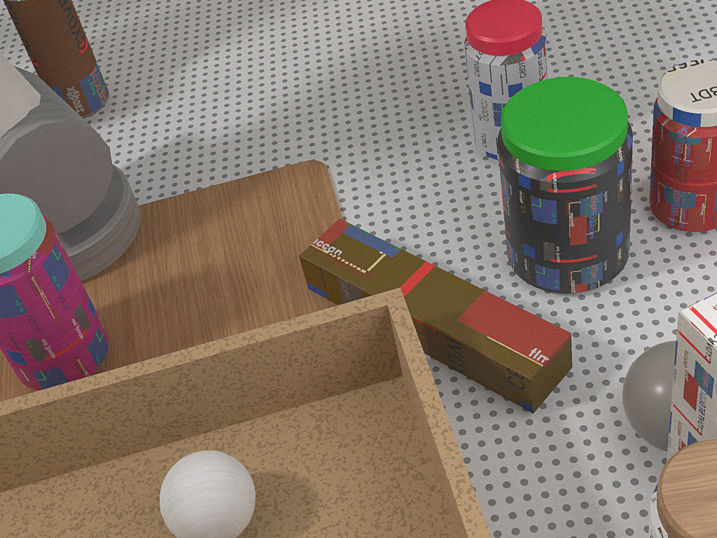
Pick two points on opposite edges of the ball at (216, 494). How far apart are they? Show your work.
Physical size ≈ 5.5 cm
Opposite edges: (159, 494), (255, 494)
Apparent size = 255 - 159 = 96 px
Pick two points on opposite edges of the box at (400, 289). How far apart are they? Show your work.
Physical size ≈ 20.1 cm
Opposite edges: (314, 241), (561, 378)
Apparent size = √((561 - 314)² + (378 - 241)²) = 282 px
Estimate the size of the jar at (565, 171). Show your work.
Physical size ≈ 14.6 cm
Opposite edges: (565, 77), (565, 293)
Apparent size = 293 - 77 = 216 px
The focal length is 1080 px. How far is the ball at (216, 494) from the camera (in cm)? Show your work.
Depth = focal length · physical size / apparent size = 1080 · 5.5 / 96 = 61.9 cm
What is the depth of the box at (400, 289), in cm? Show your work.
Depth = focal length · physical size / apparent size = 1080 · 20.1 / 282 = 77.0 cm
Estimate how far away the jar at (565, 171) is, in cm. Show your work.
Depth = focal length · physical size / apparent size = 1080 · 14.6 / 216 = 73.0 cm
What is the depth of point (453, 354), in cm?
70.7
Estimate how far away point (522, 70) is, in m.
0.787
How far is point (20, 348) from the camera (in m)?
0.724
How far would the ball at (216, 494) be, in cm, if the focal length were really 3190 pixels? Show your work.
Depth = focal length · physical size / apparent size = 3190 · 5.5 / 96 = 182.8 cm
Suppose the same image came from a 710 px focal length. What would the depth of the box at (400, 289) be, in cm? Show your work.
Depth = focal length · physical size / apparent size = 710 · 20.1 / 282 = 50.6 cm
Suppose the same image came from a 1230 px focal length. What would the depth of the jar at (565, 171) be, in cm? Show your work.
Depth = focal length · physical size / apparent size = 1230 · 14.6 / 216 = 83.1 cm
